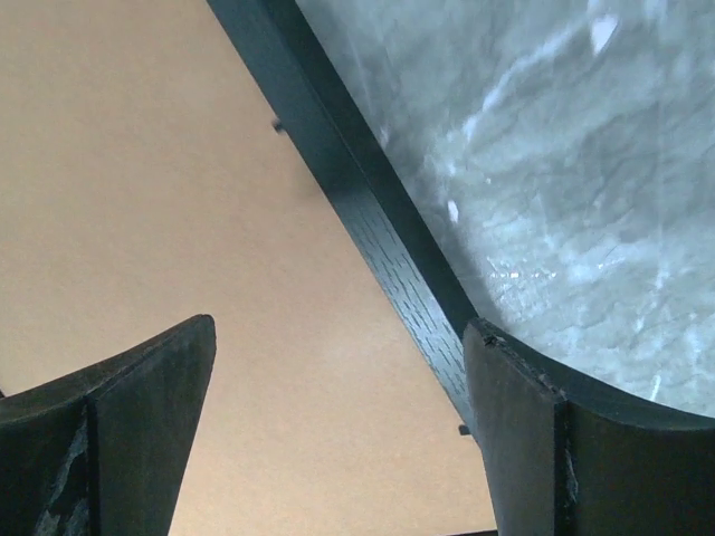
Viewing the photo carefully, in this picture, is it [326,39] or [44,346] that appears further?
[44,346]

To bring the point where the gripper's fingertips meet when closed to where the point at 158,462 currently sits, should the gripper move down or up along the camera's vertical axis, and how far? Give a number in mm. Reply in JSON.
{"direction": "down", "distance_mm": 25}

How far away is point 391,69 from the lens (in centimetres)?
17.6

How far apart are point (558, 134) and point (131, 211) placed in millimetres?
187

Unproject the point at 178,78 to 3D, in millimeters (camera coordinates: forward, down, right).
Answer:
(191, -75, -71)

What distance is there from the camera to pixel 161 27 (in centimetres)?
18.6

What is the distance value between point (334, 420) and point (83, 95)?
0.609 ft

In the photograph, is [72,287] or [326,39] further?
[72,287]

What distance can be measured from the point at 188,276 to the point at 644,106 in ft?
0.641

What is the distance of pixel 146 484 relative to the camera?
3.95 inches

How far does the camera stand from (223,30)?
0.178 m

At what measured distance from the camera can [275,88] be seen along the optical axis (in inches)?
6.88

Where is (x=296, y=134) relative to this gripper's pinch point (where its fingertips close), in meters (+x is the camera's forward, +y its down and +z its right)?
(0.029, -0.067, -0.017)

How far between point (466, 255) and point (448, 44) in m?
0.078

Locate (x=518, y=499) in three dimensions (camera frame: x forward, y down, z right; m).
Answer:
(0.098, 0.047, 0.033)

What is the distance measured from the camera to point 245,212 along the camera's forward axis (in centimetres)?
20.4

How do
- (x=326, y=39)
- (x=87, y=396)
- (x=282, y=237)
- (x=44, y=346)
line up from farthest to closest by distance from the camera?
(x=44, y=346) > (x=282, y=237) > (x=326, y=39) > (x=87, y=396)

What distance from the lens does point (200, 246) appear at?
0.719 feet

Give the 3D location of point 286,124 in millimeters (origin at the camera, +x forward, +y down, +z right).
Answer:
(178, -53, -26)

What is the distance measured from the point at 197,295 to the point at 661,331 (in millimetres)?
196

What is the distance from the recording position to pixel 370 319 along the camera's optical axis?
20.1 centimetres

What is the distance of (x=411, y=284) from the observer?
0.606 ft

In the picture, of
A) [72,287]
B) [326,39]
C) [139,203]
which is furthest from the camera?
[72,287]

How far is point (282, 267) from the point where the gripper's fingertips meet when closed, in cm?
6.6

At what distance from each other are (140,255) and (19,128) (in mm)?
86

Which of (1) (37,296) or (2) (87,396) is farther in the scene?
(1) (37,296)

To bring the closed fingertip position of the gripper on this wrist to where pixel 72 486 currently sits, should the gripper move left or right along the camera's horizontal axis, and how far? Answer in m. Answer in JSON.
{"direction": "left", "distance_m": 0.039}
